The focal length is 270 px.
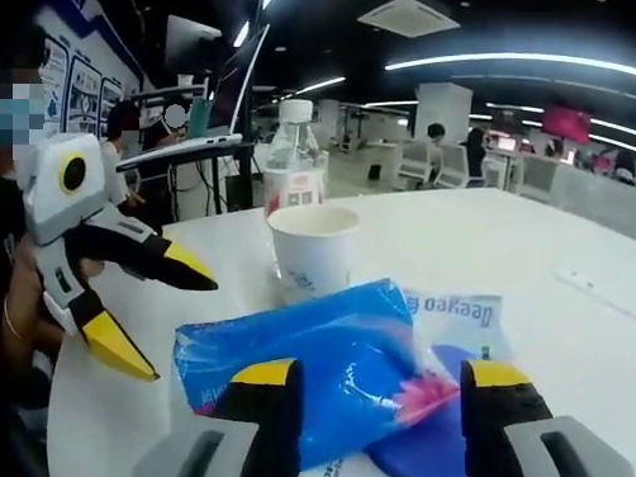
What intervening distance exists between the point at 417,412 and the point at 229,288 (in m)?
0.222

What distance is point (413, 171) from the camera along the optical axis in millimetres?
3317

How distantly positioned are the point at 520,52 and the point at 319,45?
125.21 inches

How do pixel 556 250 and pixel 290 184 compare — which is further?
pixel 556 250

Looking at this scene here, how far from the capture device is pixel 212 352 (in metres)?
0.114

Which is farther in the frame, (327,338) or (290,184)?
(290,184)

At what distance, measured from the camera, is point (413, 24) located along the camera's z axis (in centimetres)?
249.5

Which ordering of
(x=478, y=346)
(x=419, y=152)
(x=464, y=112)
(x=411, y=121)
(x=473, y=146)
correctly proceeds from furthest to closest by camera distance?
1. (x=411, y=121)
2. (x=464, y=112)
3. (x=419, y=152)
4. (x=473, y=146)
5. (x=478, y=346)

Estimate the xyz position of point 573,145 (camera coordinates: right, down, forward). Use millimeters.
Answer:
(2703, -1092, 1815)

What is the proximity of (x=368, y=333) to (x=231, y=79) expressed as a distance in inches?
26.89

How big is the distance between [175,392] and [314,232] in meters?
0.171

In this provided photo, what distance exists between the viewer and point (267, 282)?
0.929ft

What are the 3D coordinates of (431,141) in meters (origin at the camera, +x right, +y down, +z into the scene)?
(1.390, -1.255, 3.047)

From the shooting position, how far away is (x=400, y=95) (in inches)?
173.76

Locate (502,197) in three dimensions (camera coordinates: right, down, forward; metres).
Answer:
(0.579, -0.138, 0.706)

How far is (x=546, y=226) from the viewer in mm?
458

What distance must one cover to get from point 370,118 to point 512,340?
518.5cm

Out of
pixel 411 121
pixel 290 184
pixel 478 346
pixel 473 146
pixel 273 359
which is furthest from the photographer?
pixel 411 121

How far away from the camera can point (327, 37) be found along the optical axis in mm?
3472

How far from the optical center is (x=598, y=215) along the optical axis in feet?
2.049

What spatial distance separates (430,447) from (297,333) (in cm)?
8.7

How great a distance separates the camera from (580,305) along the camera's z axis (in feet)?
0.638

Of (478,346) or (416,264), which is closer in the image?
(478,346)
